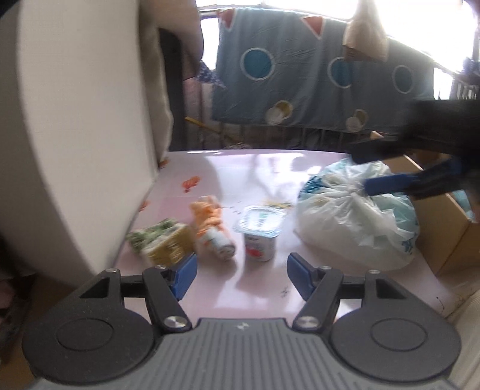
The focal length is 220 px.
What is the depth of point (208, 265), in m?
0.319
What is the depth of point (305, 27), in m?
1.073
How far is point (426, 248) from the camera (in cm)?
28.5
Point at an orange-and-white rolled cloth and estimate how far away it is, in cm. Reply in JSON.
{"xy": [211, 229], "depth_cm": 33.9}
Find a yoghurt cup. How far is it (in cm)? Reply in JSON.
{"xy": [260, 232], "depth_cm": 29.3}
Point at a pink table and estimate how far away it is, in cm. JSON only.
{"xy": [257, 288], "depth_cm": 28.4}
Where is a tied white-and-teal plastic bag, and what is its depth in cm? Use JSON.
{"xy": [356, 216], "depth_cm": 30.8}
